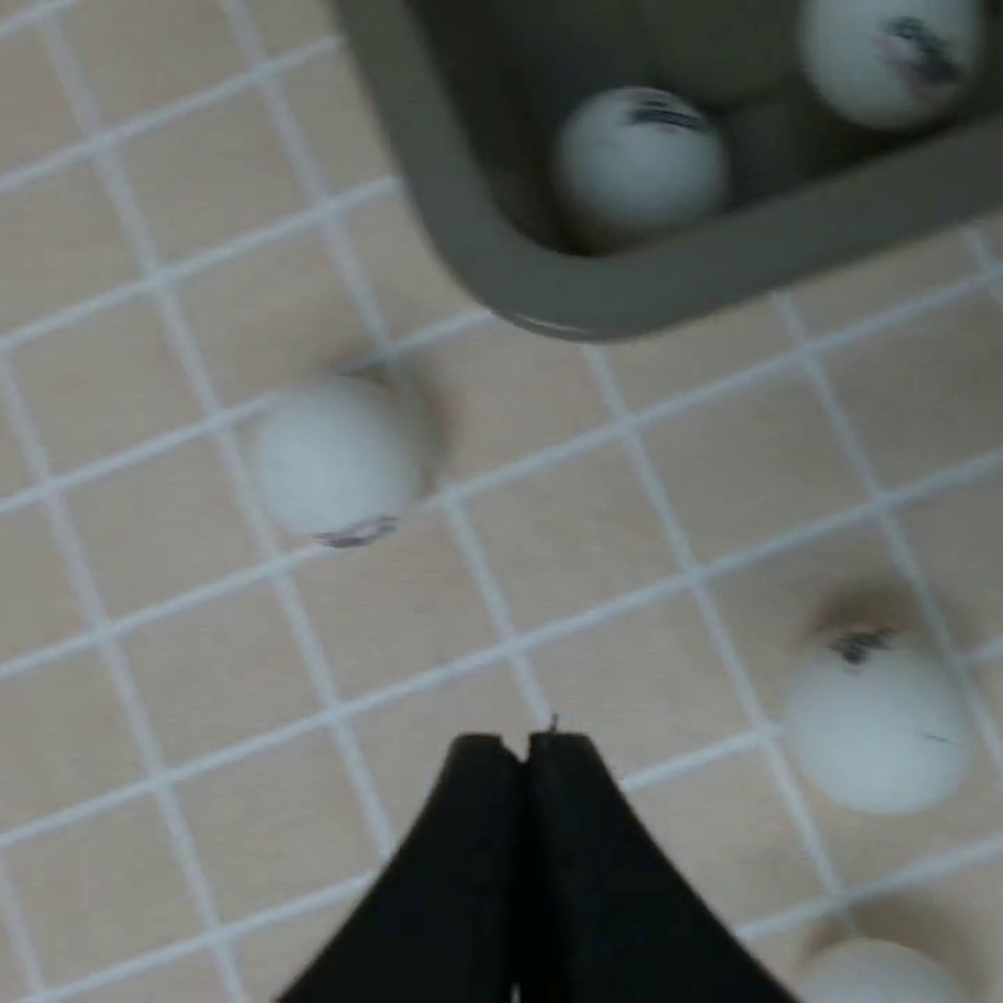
To put the small white matte ball at [641, 172] at the plain ball at [339, 450], which way in the frame must it move? Answer with up or down.
Down
Please say whether the small white matte ball at [641, 172] appears left or right of the plain ball at [339, 450] in the photo.
Right
Does the plain ball at [339, 450] measure more than 7 centimetres in width? (Y/N)
N
